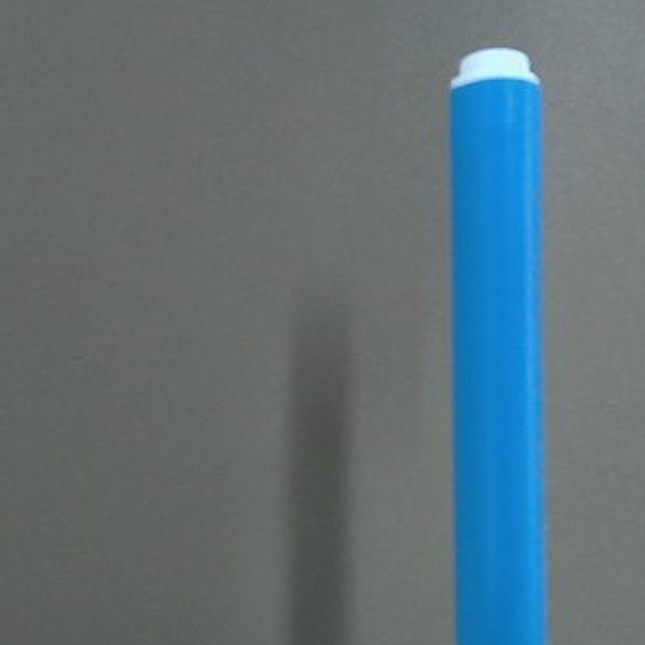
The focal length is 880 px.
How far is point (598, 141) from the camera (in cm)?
24.5
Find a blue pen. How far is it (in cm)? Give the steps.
Position in the image: (495, 88)
Edges: (456, 399), (541, 398)
Apparent size = √((541 − 456)² + (399 − 398)²) = 85 px
True size ≈ 1.3 cm
Distance = focal length × true size / apparent size = 880 × 1.3 / 85 = 13.5 cm
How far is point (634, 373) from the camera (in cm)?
24.1
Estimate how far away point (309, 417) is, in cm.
23.4
